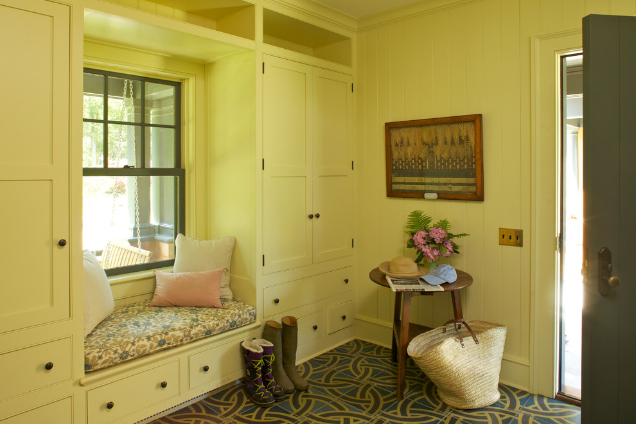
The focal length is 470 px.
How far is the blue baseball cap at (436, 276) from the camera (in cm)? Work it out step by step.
Edge pixels: (420, 277), (455, 271)
Physical size ≈ 22.6 cm
Size in pixels = sqrt((455 - 420)^2 + (277 - 271)^2) = 36 px
Depth = focal length * physical size / size in pixels = 470 * 22.6 / 36 = 295.1 cm
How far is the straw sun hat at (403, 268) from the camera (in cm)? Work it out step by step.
Edge pixels: (378, 268), (427, 268)
Physical size ≈ 31.9 cm
Size in pixels = 427 - 378 = 49 px
Depth = focal length * physical size / size in pixels = 470 * 31.9 / 49 = 306.0 cm
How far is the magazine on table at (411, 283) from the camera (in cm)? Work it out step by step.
Edge pixels: (388, 283), (443, 288)
Physical size ≈ 33.7 cm
Size in pixels = sqrt((443 - 388)^2 + (288 - 283)^2) = 55 px
Depth = focal length * physical size / size in pixels = 470 * 33.7 / 55 = 288.0 cm
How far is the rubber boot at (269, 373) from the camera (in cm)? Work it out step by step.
Edge pixels: (261, 338), (278, 401)
Physical size ≈ 40.1 cm
Size in pixels = sqrt((278 - 261)^2 + (401 - 338)^2) = 65 px
Depth = focal length * physical size / size in pixels = 470 * 40.1 / 65 = 290.0 cm
